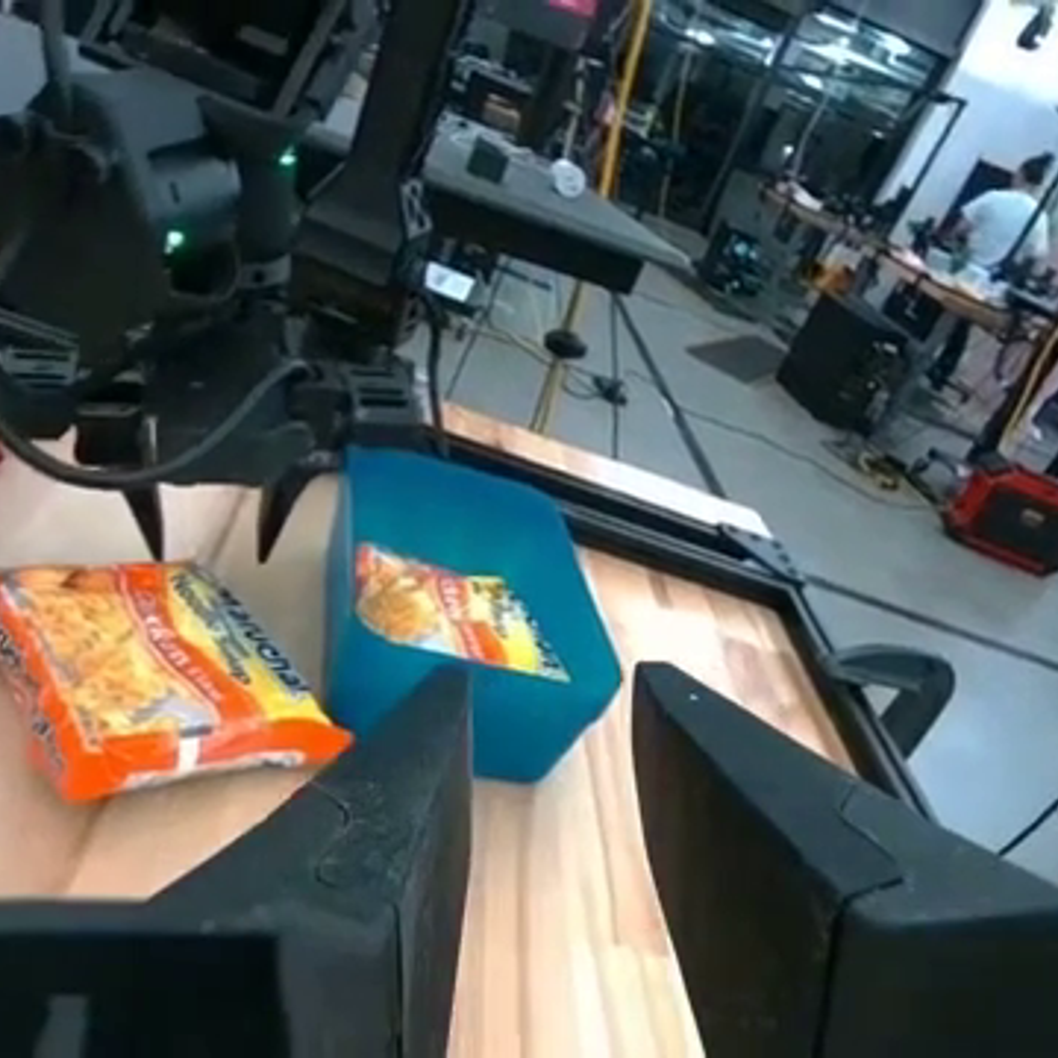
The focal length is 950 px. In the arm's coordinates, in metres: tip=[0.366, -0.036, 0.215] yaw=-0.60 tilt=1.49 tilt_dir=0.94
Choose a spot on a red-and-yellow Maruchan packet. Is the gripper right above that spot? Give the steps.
Red-and-yellow Maruchan packet: pixel (163, 692)
Spot straight below the gripper: below the image
Error right in the image ≈ -0.065 m
Error up in the image ≈ 0.207 m
Image right, in the arm's axes = (cos(yaw), sin(yaw)) = (cos(-0.60), sin(-0.60)) = (0.825, -0.565)
Image up, in the arm's axes = (-sin(yaw), cos(yaw)) = (0.565, 0.825)
Move = error right × image right + error up × image up = -0.065 × (0.825, -0.565) + 0.207 × (0.565, 0.825) = (0.063, 0.207) m
Goal = tip + move = (0.366, -0.036) + (0.063, 0.207) = (0.429, 0.171) m
Length of the move = √(0.063² + 0.207²) = 0.216 m
Lined up (within 0.02 m)? 0.216 ≥ 0.02, so no
